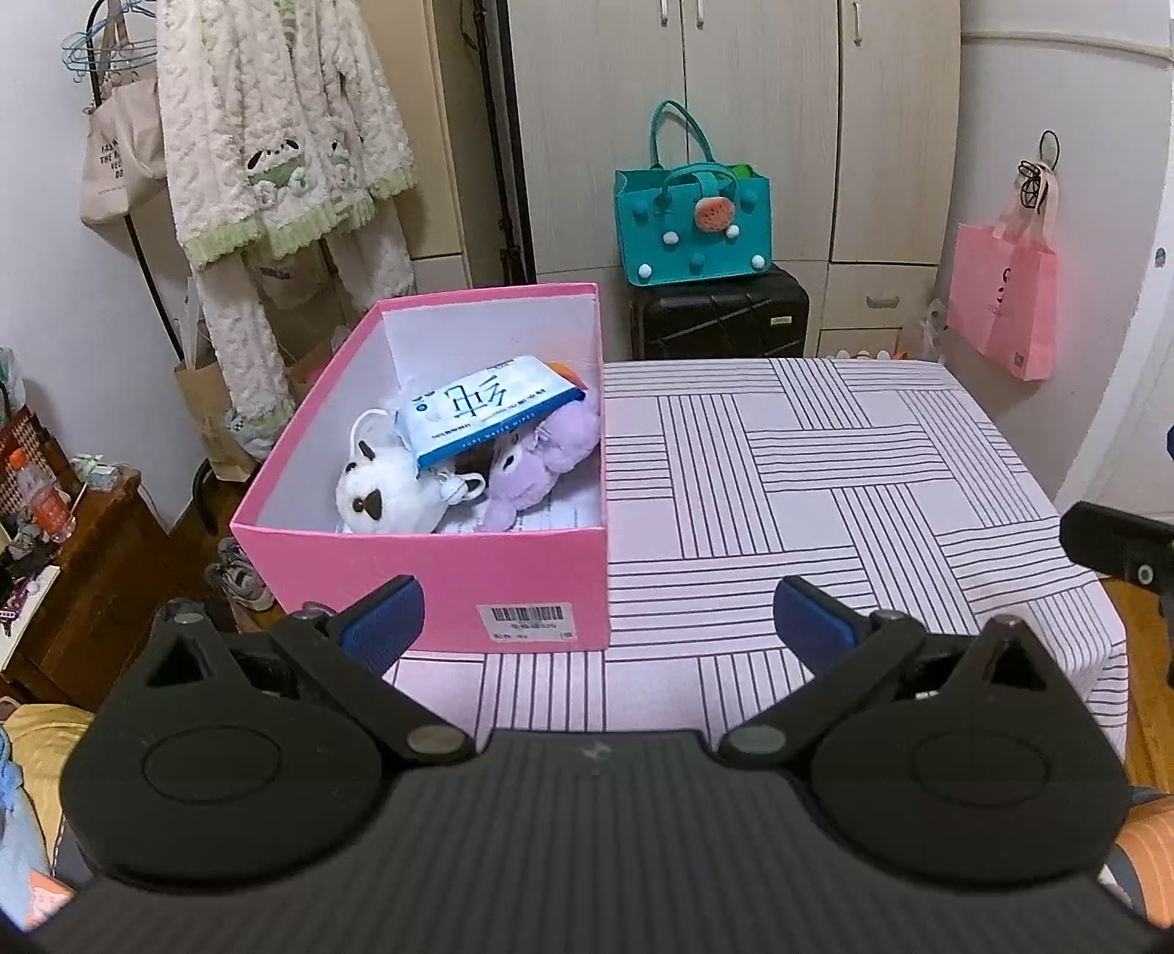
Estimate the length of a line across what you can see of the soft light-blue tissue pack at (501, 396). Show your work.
True size ≈ 11.6 cm
Edge pixels: (403, 441), (555, 372)
Size in the image = √((555 - 403)² + (441 - 372)²) = 167 px
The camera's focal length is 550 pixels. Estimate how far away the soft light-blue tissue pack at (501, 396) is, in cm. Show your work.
Depth = focal length × true size / size in the image = 550 × 11.6 / 167 = 38.2 cm
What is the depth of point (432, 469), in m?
0.361
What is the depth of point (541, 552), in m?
0.247
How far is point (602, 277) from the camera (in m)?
1.191
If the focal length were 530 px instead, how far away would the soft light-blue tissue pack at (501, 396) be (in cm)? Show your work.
Depth = focal length × true size / size in the image = 530 × 11.6 / 167 = 36.8 cm
